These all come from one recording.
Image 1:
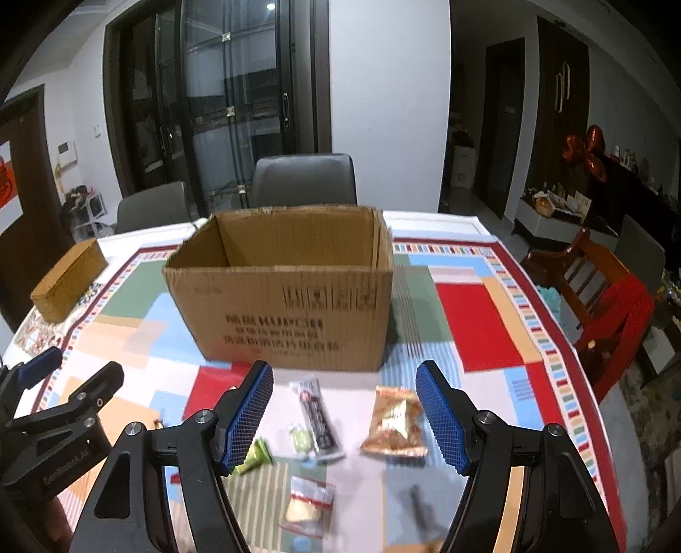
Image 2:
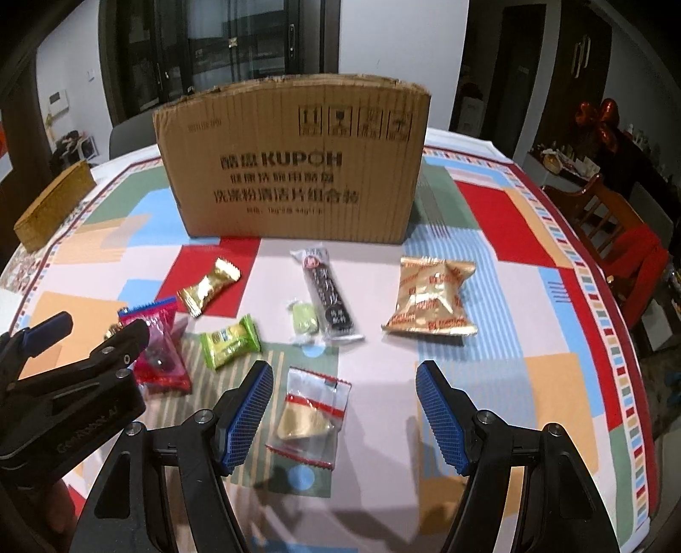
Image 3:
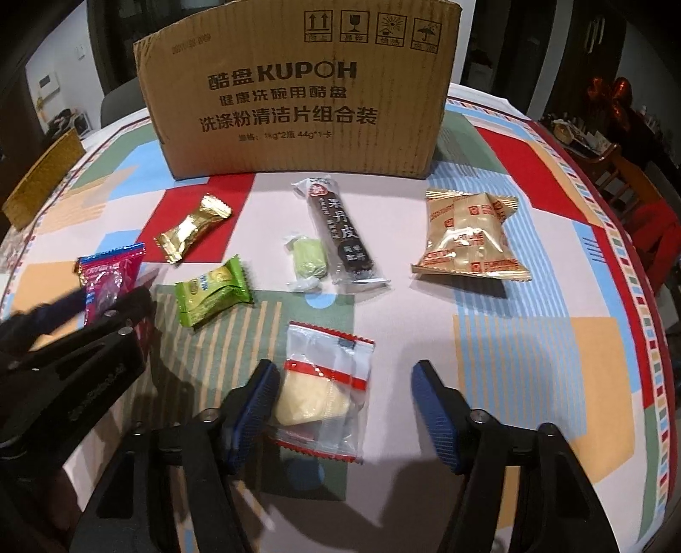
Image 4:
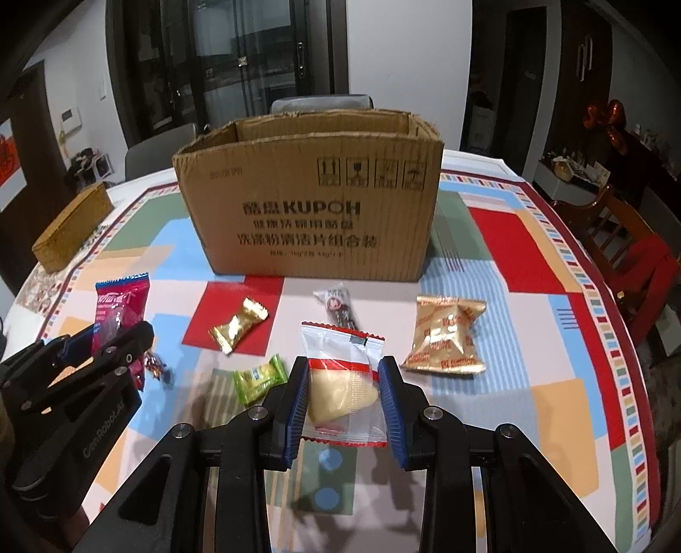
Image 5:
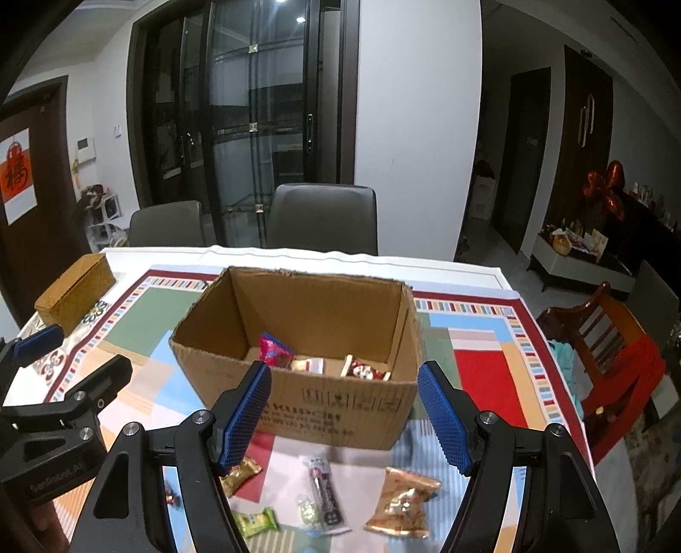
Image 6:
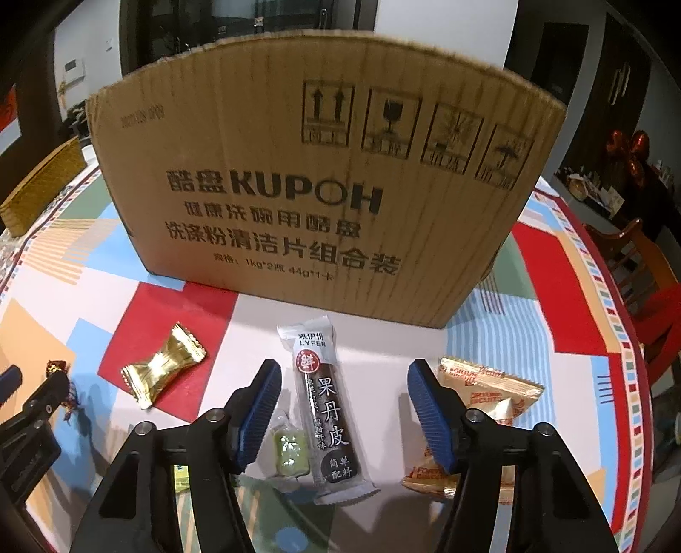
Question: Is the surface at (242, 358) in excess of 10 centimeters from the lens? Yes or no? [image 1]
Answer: yes

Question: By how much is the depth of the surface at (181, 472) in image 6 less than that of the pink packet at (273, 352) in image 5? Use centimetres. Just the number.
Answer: 24.0

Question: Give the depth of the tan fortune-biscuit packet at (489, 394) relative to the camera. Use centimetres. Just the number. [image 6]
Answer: 11.3

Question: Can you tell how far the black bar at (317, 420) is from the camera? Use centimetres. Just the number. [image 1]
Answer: 24.9

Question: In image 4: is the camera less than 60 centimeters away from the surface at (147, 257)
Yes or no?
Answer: yes

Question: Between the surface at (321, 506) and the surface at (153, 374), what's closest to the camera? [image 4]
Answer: surface at (321, 506)

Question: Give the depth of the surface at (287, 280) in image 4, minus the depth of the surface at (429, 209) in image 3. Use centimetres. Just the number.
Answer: 11.1

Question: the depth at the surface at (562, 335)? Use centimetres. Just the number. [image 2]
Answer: 19.5

